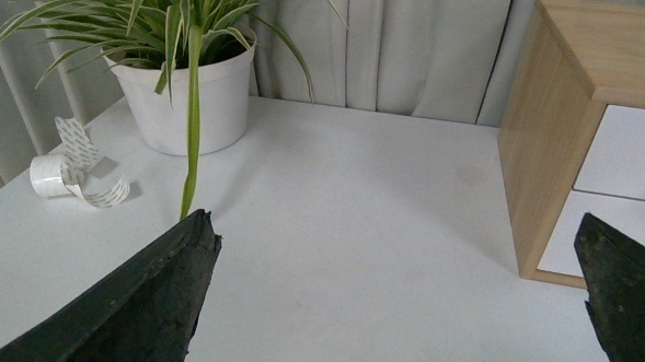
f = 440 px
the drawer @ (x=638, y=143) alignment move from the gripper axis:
21 centimetres to the right, 10 centimetres down
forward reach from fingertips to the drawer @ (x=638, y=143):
20 centimetres
